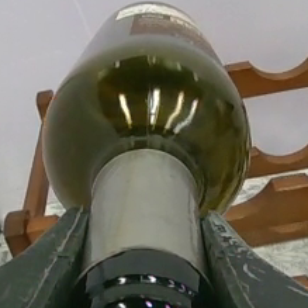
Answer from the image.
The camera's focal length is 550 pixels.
closer to camera: the bottle at pixel (148,108) or the point at (3,7)?
The bottle at pixel (148,108)
What's nearer the camera in this picture, the point at (158,179) or the point at (255,268)?
The point at (255,268)
If I'm looking through this camera, how far away is the point at (33,77)? Roughly is fine.
Approximately 29 inches
Roughly how far is the bottle at pixel (148,108) from the point at (3,7) in the actual scene? Roughly is fine.
Approximately 23 inches
